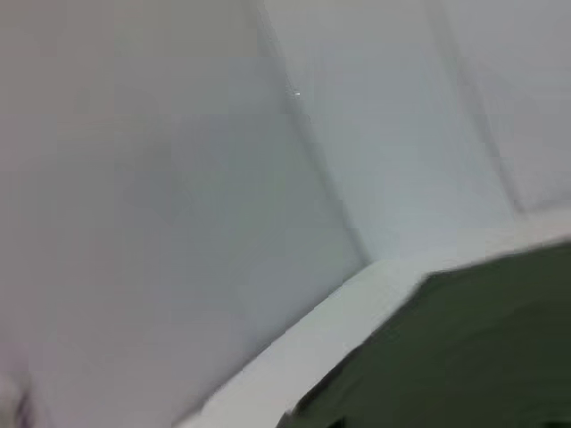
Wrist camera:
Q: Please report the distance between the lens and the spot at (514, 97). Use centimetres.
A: 101.0 centimetres
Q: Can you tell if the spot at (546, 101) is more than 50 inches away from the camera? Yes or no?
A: No
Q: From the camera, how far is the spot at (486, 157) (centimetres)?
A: 108.2 centimetres
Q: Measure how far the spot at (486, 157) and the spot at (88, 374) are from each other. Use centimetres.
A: 82.6 centimetres
